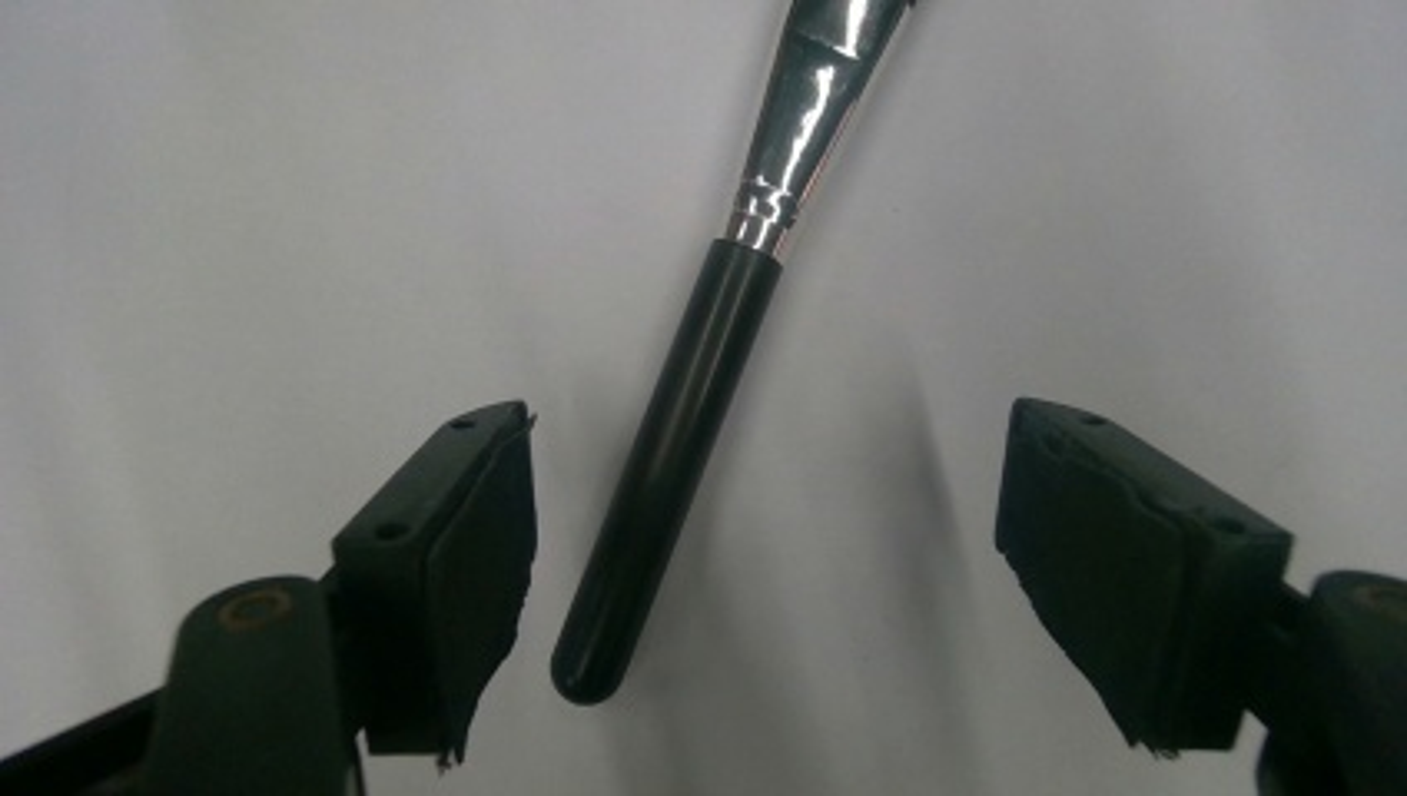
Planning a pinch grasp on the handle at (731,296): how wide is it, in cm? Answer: 1.1 centimetres
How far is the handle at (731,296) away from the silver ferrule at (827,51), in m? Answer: 0.041 metres
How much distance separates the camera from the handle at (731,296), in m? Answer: 0.110 metres
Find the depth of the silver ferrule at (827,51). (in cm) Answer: 11.1 centimetres
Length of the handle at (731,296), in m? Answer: 0.074 metres
